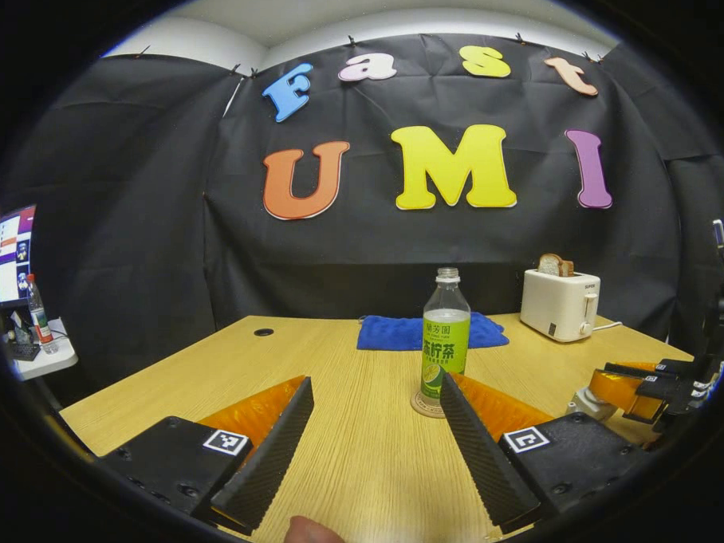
- What's the depth to pixel 570,195? [millimetres]
= 529
- Camera-wise, pixel 404,210 or pixel 219,273, which is closer?
= pixel 404,210
- Which is the more faraway one, pixel 253,411 or pixel 548,274?
= pixel 548,274
- How far away does pixel 366,273 sit from the point where this was shot? [millimetres]
= 670
- In this picture, how far from the camera is pixel 421,88? [millimetres]
= 601
- Roughly how far is pixel 253,411 from pixel 404,210 in the actual scene? [millimetres]
= 627
